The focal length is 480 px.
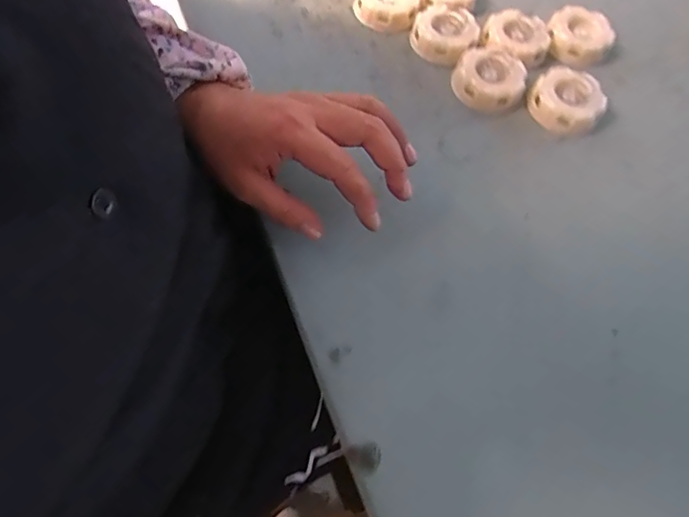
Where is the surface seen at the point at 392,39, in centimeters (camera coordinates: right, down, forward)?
(4.5, -20.4, 45.0)

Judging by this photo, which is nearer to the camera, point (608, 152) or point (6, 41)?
point (6, 41)

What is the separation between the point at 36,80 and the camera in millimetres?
184

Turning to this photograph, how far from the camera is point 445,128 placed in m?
0.416

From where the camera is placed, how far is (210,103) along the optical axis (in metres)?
0.322

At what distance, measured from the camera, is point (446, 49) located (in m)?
0.434

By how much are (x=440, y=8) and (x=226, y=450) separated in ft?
1.367

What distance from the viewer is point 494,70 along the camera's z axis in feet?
1.378

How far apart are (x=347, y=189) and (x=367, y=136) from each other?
0.117 ft

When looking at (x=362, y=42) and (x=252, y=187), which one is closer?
(x=252, y=187)

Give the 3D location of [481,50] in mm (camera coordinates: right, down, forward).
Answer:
(122, -186, 431)

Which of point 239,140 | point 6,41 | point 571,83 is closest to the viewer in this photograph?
point 6,41

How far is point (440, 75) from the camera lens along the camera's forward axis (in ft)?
1.427

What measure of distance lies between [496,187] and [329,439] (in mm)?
233

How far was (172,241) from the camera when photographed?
238 mm

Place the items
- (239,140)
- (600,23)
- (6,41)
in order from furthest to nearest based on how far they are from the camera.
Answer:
(600,23) → (239,140) → (6,41)

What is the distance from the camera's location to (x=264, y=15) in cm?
45.8

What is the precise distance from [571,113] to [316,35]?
0.786 feet

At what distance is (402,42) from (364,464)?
36.6 centimetres

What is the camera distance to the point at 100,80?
21.3 centimetres

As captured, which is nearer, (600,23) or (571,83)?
(571,83)

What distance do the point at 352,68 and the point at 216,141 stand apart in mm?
178

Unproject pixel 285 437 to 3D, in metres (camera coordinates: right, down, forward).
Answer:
(-0.042, 0.126, 0.338)
